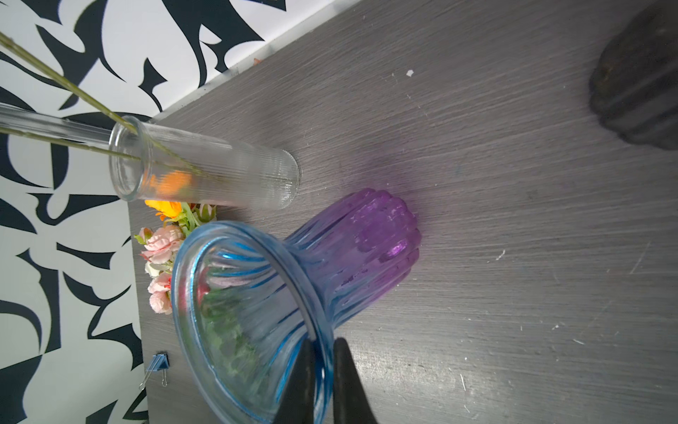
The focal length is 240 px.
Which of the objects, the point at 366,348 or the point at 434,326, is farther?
the point at 366,348

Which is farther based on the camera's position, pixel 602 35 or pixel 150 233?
pixel 150 233

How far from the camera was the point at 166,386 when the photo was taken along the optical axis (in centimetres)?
54.7

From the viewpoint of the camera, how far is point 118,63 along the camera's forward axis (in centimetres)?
40.5

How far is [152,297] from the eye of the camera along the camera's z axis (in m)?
0.434

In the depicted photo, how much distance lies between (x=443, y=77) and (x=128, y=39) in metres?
0.458

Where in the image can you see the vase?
(366,249)

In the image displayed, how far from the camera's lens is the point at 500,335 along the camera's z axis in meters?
0.242

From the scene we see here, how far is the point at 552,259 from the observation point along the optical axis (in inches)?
8.73

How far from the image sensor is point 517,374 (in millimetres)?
237

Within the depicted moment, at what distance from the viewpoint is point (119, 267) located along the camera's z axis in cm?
62.7

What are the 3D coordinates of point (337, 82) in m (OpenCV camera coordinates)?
(0.014, -0.166, 0.321)

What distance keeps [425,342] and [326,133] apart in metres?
0.277

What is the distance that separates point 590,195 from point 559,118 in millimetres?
70

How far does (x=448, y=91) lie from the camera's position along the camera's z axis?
0.258m

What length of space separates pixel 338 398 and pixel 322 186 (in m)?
0.283

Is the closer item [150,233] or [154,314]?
[150,233]

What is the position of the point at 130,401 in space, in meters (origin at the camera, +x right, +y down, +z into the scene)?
(-0.517, 0.462, 0.621)
